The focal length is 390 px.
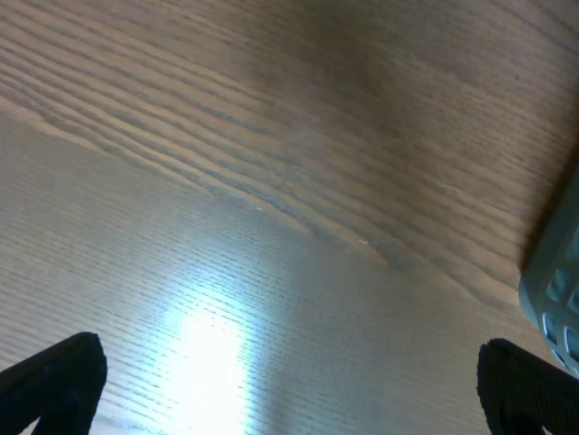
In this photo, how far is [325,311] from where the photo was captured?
29.4cm

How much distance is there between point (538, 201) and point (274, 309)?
214 mm

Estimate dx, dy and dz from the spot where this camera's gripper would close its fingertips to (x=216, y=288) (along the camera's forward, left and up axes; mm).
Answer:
(194, 53, -18)

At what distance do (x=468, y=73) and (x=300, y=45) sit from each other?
0.121 metres

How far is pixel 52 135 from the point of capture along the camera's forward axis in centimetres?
27.2

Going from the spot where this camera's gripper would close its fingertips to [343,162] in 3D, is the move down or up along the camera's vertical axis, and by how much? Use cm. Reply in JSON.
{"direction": "up", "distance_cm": 7.3}

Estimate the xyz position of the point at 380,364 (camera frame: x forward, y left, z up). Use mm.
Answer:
(301, -70, -113)

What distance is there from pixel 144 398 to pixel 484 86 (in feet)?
1.122

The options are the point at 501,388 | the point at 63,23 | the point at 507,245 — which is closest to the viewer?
the point at 501,388

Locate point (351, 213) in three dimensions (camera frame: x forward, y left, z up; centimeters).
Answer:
(28.6, -4.5, 0.3)

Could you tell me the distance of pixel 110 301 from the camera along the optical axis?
28.7 centimetres

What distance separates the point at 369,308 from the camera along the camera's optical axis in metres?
0.295

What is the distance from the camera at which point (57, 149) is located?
0.895 feet

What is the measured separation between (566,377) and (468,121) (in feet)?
0.805

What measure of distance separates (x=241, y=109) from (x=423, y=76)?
13.1 cm

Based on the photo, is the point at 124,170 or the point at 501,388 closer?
the point at 501,388

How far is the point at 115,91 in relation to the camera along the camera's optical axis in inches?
10.61

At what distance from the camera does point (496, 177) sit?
0.942 feet

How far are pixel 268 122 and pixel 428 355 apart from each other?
0.214 meters

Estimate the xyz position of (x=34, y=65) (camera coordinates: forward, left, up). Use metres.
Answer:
(0.265, 0.174, 0.103)

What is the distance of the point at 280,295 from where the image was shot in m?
0.291

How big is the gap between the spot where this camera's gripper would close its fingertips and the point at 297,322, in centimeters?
20.4

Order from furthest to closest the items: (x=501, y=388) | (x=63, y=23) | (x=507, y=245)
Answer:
(x=507, y=245) > (x=63, y=23) > (x=501, y=388)

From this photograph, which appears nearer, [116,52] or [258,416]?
[116,52]

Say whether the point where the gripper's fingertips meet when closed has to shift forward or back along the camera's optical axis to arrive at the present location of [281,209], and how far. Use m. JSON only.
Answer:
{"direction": "forward", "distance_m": 0.189}

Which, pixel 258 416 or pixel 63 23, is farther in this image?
pixel 258 416

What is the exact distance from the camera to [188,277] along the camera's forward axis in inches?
11.31
